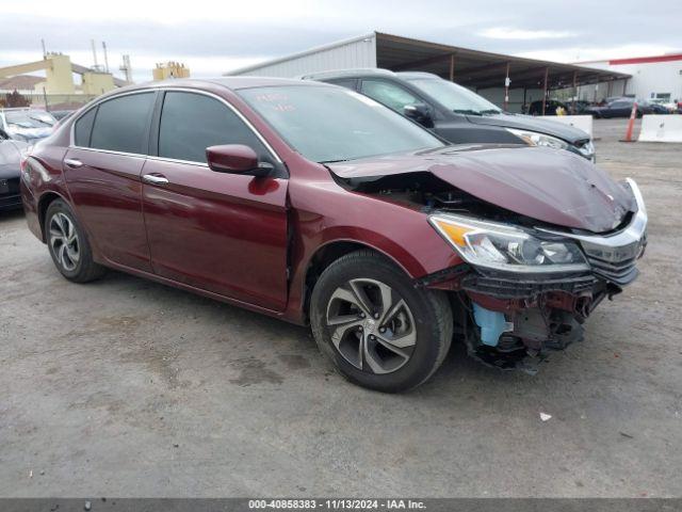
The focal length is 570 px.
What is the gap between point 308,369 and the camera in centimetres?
327

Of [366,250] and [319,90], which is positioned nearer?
[366,250]

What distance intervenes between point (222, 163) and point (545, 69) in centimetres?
4124

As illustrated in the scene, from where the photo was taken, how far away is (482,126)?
6742 millimetres

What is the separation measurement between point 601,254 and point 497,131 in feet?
14.3

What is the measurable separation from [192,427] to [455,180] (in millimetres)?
1738

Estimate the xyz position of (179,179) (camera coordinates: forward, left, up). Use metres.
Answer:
(3.59, 1.02, 0.48)

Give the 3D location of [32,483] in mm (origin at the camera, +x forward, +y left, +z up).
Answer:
(2379, 1295, -955)

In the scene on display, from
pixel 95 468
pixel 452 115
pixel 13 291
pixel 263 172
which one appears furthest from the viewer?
pixel 452 115

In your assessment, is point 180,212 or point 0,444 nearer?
point 0,444

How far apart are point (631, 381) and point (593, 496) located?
41.0 inches

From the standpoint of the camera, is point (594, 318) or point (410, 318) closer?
point (410, 318)

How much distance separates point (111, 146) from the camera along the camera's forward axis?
4.21 metres

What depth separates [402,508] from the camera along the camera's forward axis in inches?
86.7

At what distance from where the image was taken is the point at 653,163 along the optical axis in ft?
39.3

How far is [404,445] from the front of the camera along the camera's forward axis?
257 centimetres

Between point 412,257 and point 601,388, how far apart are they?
4.25 ft

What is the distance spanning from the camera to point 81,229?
455cm

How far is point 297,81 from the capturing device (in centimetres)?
412

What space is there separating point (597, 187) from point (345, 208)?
1391mm

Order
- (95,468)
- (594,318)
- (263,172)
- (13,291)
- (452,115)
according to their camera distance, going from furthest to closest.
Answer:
(452,115), (13,291), (594,318), (263,172), (95,468)

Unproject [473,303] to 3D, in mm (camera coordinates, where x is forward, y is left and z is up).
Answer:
(2678, -627, -224)

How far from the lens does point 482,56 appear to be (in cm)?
2861
